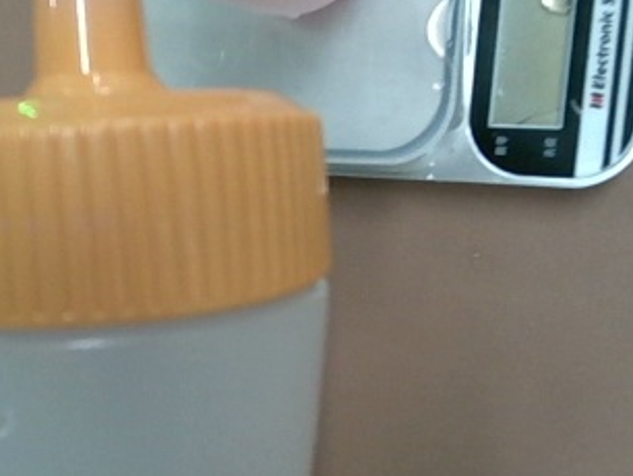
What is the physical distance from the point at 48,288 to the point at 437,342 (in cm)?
23.1

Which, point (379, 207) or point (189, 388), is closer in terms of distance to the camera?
point (189, 388)

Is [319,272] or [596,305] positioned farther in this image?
[596,305]

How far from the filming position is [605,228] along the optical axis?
26.9 cm

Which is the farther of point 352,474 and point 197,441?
point 352,474

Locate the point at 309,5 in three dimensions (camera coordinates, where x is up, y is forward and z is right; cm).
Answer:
(6.9, 24.5, -0.3)

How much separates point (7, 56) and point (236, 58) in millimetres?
135

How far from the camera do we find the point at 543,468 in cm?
27.6

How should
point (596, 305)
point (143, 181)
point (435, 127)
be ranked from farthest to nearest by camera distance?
point (596, 305)
point (435, 127)
point (143, 181)

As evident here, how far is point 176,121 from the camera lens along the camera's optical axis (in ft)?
0.232

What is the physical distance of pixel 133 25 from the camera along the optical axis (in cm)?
8.2

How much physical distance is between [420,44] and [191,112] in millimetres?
189

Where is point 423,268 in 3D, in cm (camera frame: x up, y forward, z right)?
(-1.1, 28.9, 3.7)

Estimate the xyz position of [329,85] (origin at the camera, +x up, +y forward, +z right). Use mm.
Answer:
(48, 259, 4)

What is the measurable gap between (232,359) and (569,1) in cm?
21.0

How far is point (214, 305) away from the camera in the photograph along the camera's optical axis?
7.2 cm

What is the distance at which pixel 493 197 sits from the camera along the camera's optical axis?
0.280 m

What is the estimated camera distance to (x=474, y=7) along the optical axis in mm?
258

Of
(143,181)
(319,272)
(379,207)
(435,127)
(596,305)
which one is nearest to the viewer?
(143,181)

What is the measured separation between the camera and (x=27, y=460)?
0.072 metres

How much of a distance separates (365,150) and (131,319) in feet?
0.634

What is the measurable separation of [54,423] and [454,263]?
22.5cm

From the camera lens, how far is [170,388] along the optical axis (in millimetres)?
73
